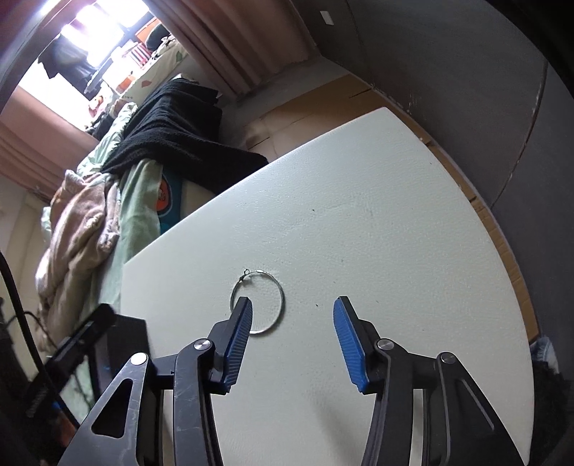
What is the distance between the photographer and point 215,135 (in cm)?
90.9

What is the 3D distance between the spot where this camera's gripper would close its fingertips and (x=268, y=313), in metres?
0.039

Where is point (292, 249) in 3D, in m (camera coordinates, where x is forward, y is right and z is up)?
(0.171, 0.002, -0.002)

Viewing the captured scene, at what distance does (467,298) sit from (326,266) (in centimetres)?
10.0

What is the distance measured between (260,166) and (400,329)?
2.793 feet

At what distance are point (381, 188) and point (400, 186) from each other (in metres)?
0.015

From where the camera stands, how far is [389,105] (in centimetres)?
72.2

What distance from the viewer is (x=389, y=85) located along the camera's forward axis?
2.127ft

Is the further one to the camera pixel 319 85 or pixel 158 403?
pixel 319 85

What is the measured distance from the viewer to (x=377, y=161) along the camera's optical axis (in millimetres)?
160

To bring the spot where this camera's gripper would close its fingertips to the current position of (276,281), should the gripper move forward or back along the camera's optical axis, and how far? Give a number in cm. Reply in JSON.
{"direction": "forward", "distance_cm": 3.8}

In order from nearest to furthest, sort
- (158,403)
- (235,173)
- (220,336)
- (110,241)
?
(158,403) < (220,336) < (110,241) < (235,173)

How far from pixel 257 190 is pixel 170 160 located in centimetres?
50.9

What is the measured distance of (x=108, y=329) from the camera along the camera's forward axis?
16.9cm

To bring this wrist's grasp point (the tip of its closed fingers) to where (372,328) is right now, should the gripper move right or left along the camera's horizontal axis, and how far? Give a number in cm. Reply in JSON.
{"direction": "right", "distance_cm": 3.3}

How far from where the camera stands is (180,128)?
646 mm

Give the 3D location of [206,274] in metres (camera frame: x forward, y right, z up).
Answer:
(0.203, -0.081, -0.027)

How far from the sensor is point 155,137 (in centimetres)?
51.2

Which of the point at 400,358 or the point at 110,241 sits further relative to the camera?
the point at 110,241

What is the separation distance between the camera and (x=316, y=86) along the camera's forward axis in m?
0.966

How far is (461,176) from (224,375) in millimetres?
761

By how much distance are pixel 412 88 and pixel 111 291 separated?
0.996m

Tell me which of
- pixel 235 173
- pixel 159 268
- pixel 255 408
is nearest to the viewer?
pixel 255 408

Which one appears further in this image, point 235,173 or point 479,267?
point 235,173

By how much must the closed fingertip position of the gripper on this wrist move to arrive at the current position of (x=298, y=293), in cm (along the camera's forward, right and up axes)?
(2.7, 0.5, 0.3)

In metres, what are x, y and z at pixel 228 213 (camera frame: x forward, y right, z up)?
(0.217, -0.063, 0.033)

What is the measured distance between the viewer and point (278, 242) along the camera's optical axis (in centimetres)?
17.8
